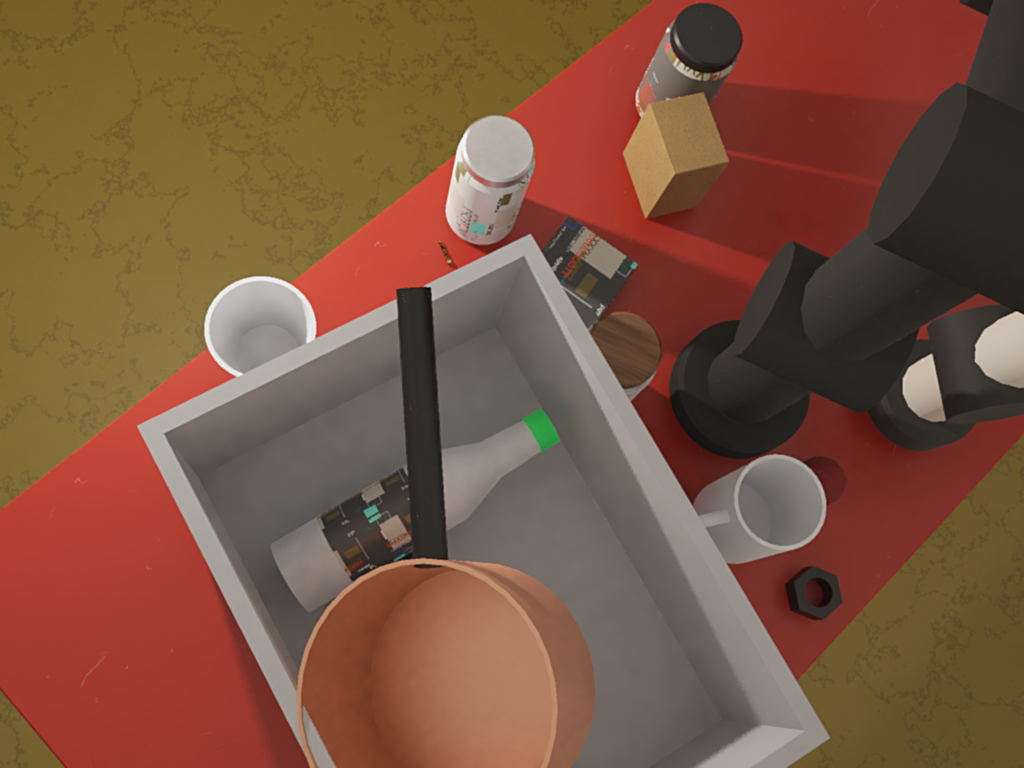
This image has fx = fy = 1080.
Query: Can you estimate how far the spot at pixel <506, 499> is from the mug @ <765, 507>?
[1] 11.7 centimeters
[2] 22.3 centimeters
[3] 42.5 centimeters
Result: [2]
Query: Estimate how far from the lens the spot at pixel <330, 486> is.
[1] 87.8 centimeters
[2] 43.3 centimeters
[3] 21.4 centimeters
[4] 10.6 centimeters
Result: [1]
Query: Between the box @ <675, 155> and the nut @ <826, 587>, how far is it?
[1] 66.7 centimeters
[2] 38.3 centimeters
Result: [2]
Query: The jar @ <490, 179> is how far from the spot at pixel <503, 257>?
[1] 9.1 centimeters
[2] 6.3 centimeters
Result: [1]
